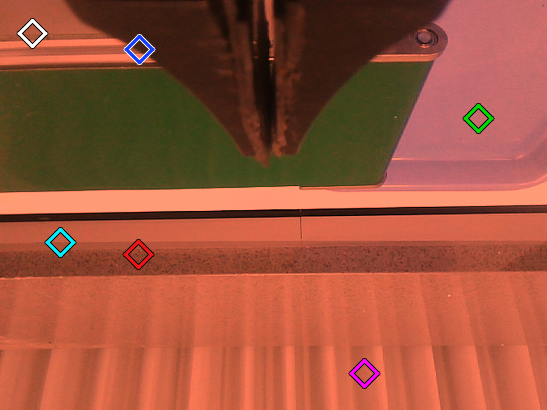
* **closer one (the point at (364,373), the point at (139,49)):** the point at (139,49)
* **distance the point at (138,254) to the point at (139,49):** 53 cm
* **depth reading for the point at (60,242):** 58 cm
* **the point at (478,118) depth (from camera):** 41 cm
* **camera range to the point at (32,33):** 27 cm
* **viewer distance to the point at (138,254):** 56 cm
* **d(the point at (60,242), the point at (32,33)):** 37 cm
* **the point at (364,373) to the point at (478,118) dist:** 78 cm
